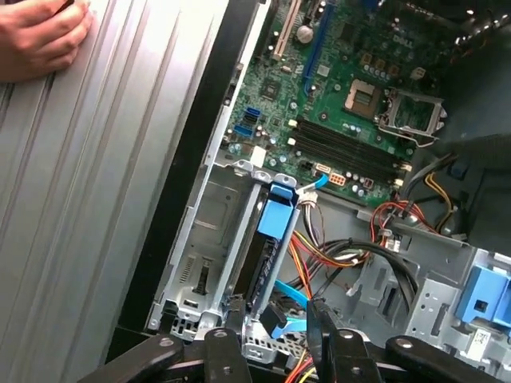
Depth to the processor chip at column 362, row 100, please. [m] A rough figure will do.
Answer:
~0.39 meters
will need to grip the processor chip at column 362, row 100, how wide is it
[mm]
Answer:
~39 millimeters
